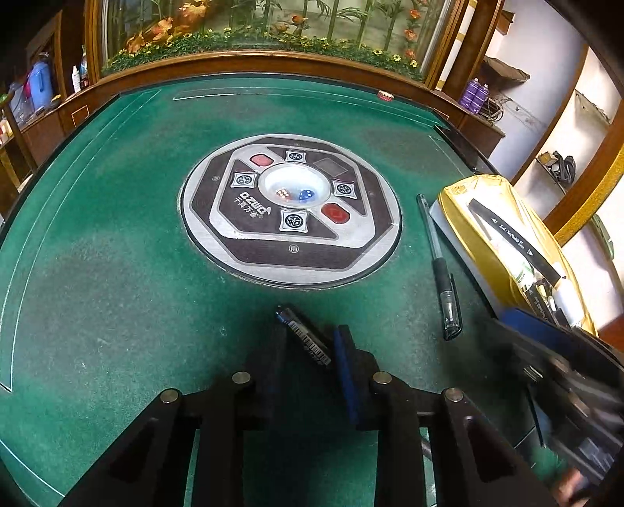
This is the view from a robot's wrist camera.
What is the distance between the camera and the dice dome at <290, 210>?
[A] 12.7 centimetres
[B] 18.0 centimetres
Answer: [B] 18.0 centimetres
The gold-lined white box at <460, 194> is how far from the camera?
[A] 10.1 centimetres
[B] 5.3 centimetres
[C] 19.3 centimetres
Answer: [C] 19.3 centimetres
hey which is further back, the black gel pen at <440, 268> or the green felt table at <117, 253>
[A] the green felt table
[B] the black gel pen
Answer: [B] the black gel pen
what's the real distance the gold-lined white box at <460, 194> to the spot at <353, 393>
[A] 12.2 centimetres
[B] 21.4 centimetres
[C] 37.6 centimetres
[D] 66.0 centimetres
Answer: [B] 21.4 centimetres
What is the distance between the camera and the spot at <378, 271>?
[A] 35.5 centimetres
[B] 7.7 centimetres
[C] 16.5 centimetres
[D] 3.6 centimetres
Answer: [C] 16.5 centimetres
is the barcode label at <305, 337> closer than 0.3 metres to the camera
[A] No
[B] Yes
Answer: [B] Yes
